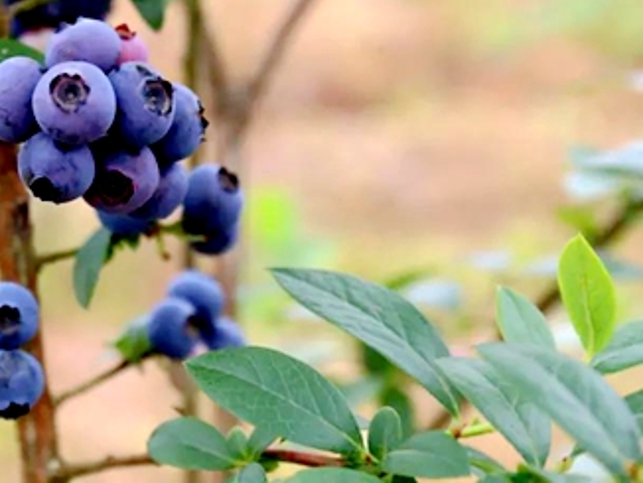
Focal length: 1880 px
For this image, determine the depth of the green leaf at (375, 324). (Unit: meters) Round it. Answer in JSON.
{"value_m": 0.32}
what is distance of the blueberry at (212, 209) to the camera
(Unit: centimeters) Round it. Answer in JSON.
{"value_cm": 37}
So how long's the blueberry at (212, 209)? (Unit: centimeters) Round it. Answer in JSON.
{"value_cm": 2}
